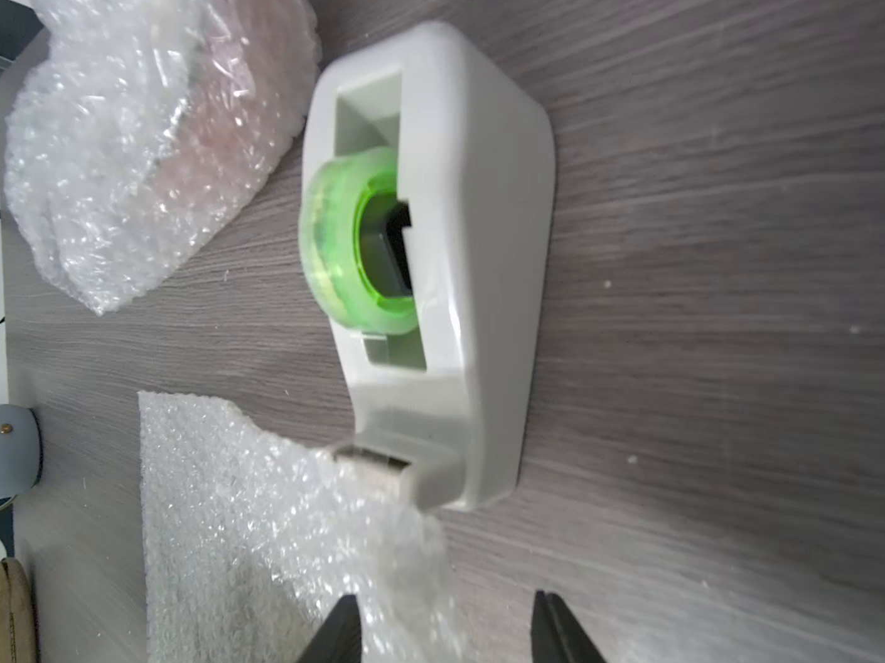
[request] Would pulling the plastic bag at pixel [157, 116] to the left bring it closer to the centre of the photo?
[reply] no
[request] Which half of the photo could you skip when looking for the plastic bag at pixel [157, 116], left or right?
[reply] right
